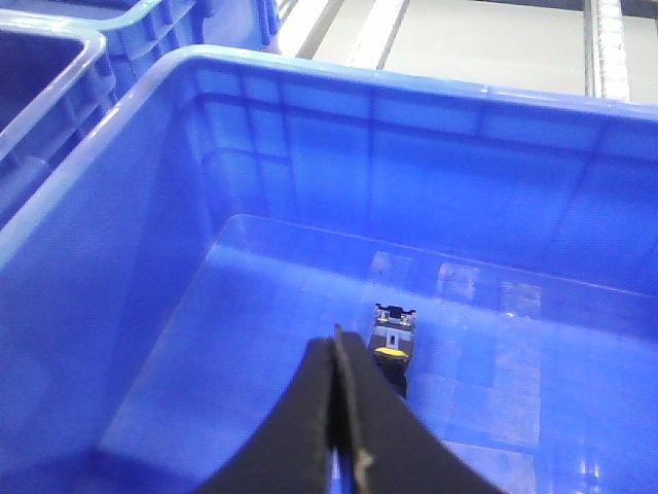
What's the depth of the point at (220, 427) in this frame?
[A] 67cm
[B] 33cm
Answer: [B]
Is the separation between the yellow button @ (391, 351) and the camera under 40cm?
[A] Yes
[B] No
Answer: [A]
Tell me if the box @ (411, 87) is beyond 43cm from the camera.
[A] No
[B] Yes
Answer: [A]
